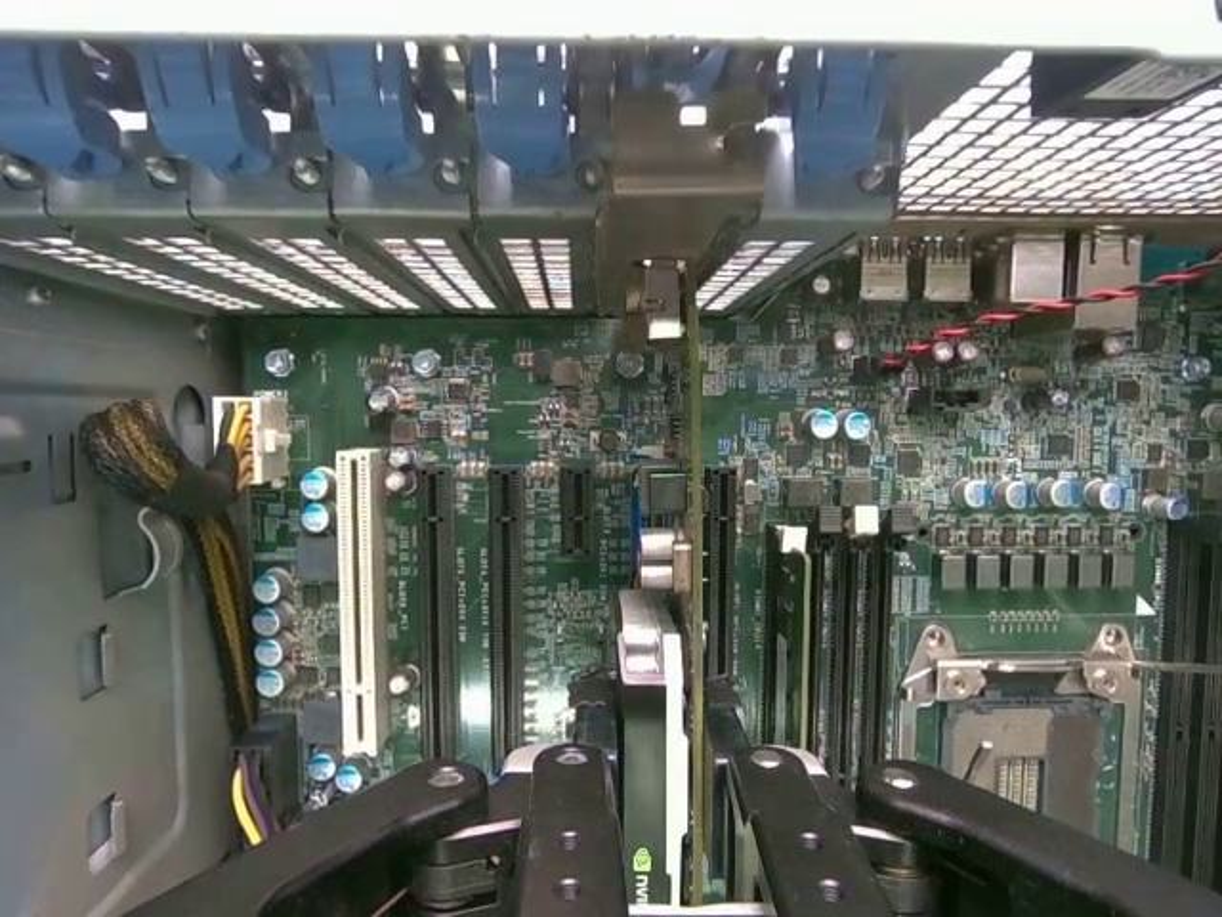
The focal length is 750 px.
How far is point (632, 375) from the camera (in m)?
0.215
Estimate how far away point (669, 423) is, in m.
0.218
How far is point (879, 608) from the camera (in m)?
0.221
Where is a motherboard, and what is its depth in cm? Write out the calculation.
Position in the image: (936, 553)
Edge pixels: (250, 518), (1165, 567)
Apparent span = √((1165 - 250)² + (567 - 518)²) = 916 px
Physical span ≈ 27.3 cm
Depth = focal length × physical span / apparent span = 750 × 27.3 / 916 = 22.4 cm
